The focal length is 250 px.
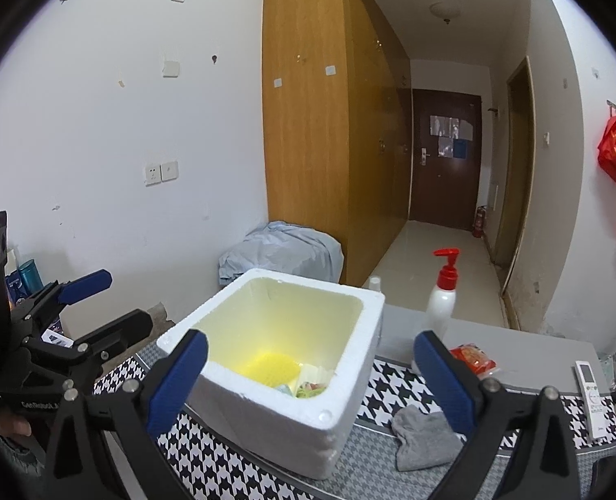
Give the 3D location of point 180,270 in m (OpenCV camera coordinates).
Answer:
(-0.661, 0.099, 1.173)

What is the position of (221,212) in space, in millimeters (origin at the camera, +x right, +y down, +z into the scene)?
(-491, -216, 1349)

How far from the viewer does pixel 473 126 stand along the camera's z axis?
8.612 feet

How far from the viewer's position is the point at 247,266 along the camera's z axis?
1.265 metres

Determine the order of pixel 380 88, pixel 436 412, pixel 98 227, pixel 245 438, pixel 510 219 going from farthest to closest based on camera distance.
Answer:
pixel 510 219, pixel 380 88, pixel 98 227, pixel 436 412, pixel 245 438

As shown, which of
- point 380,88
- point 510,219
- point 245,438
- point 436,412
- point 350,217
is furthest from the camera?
point 510,219

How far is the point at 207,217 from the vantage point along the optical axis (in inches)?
50.07

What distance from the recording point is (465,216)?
10.357ft

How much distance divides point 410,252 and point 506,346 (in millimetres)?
2338

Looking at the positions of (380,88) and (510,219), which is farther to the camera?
(510,219)

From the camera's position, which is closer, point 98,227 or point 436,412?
point 436,412

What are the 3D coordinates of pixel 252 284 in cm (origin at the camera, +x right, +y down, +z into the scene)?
(-7.0, 4.3, 30.8)

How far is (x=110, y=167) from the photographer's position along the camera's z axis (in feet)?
2.460

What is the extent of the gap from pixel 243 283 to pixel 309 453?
207 mm

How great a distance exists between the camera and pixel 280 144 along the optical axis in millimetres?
1473

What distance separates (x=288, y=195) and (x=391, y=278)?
1.147 m

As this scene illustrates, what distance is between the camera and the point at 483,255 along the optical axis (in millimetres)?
2414

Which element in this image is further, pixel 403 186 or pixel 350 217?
pixel 403 186

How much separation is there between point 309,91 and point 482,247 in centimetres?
274.5

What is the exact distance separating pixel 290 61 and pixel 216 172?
2.726 feet

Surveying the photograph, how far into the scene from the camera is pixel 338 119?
4.046 ft

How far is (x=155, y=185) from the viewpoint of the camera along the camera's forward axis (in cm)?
96.6

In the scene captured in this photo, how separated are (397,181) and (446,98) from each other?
173.7cm
